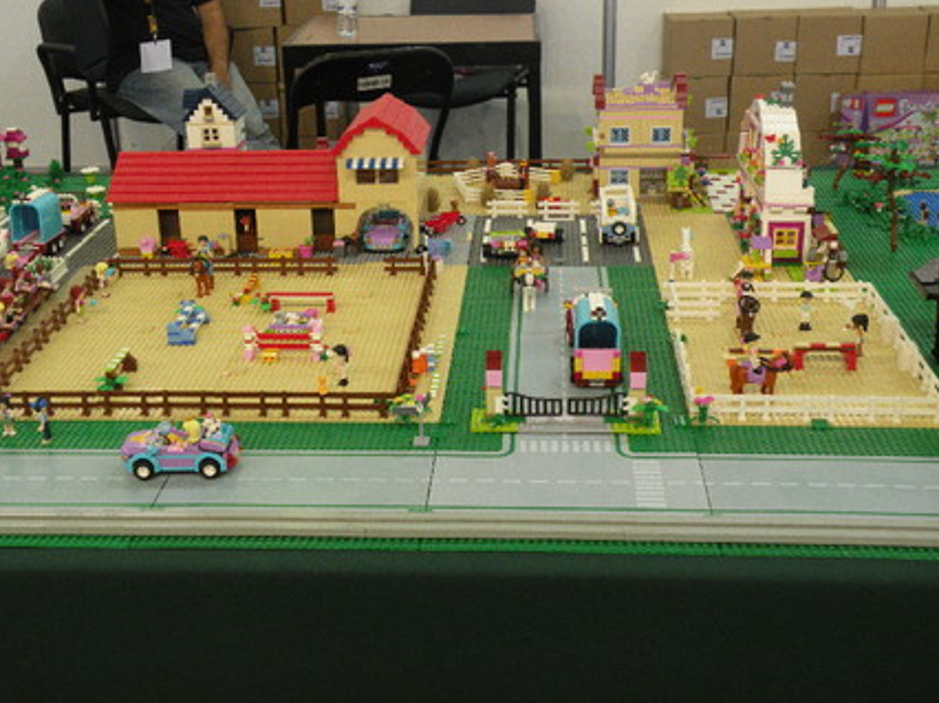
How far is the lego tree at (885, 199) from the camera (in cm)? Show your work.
Edge pixels: (892, 140), (892, 252)
Physical size ≈ 15.5 cm
Size in the image = 252 - 140 = 112 px
Focal length ≈ 1340 px
Distance from the camera = focal length × physical size / size in the image = 1340 × 15.5 / 112 = 185.4 cm
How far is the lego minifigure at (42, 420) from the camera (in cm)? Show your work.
Edge pixels: (39, 396), (48, 443)
Physical size ≈ 4.9 cm
Size in the image = √((48 - 39)² + (443 - 396)²) = 48 px
Distance from the camera = focal length × physical size / size in the image = 1340 × 4.9 / 48 = 136.8 cm
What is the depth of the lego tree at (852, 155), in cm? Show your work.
Edge pixels: (838, 130), (836, 190)
Physical size ≈ 9.7 cm
Size in the image = √((838 - 836)² + (190 - 130)²) = 60 px
Distance from the camera = focal length × physical size / size in the image = 1340 × 9.7 / 60 = 216.6 cm
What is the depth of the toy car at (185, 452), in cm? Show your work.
Edge pixels: (119, 452), (240, 449)
Physical size ≈ 11.7 cm
Size in the image = √((240 - 119)² + (452 - 449)²) = 121 px
Distance from the camera = focal length × physical size / size in the image = 1340 × 11.7 / 121 = 129.6 cm
